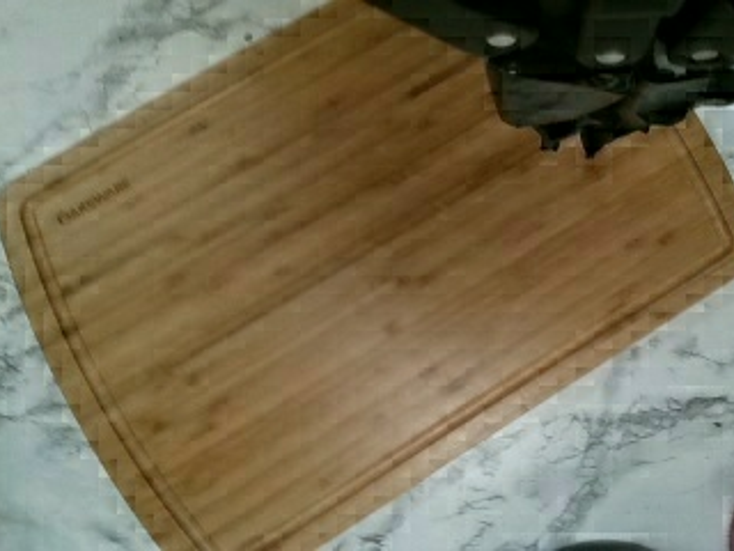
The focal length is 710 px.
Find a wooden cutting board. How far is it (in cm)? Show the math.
Pixel: (324, 276)
Endpoints: (257, 46), (485, 436)
Span in pixels = √((485 − 257)² + (436 − 46)²) = 452 px
Physical span ≈ 29.0 cm
Depth = focal length × physical span ÷ span in pixels = 710 × 29.0 ÷ 452 = 45.6 cm
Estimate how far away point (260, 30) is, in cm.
48.4
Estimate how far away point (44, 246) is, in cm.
43.9
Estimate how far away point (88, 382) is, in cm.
42.4
